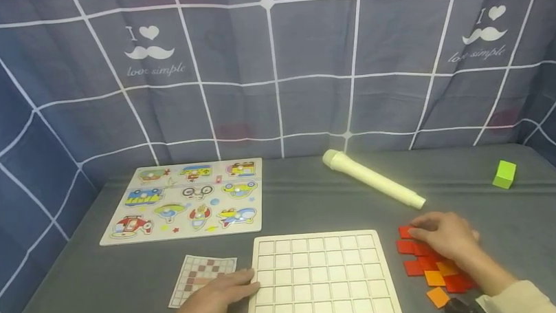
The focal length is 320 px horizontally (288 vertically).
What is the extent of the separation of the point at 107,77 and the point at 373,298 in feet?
2.068

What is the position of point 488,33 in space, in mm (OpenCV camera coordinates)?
(385, -248, 541)

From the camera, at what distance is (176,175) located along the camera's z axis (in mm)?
747

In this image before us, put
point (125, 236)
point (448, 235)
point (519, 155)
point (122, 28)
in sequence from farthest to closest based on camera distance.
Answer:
point (519, 155), point (125, 236), point (122, 28), point (448, 235)

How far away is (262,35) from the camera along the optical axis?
0.556 m

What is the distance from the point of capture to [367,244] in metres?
0.567

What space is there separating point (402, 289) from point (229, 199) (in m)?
0.363

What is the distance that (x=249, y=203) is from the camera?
664 mm

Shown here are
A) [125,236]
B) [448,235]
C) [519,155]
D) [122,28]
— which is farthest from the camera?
[519,155]

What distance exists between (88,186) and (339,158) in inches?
22.48

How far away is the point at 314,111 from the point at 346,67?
0.431ft

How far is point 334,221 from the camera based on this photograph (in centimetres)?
61.2

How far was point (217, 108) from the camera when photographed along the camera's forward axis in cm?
68.1

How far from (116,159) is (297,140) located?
0.427 metres

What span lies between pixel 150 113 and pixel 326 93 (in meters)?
0.383

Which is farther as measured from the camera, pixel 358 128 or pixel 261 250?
pixel 358 128

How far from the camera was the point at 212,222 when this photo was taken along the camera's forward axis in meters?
0.635

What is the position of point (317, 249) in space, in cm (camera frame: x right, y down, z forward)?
(6.9, 17.7, 57.0)

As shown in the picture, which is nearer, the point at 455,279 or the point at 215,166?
the point at 455,279

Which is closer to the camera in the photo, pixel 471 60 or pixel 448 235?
pixel 448 235

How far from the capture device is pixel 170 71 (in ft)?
2.030

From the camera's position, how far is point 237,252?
0.581m

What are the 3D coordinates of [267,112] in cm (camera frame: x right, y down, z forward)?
(-2.3, -10.7, 68.8)
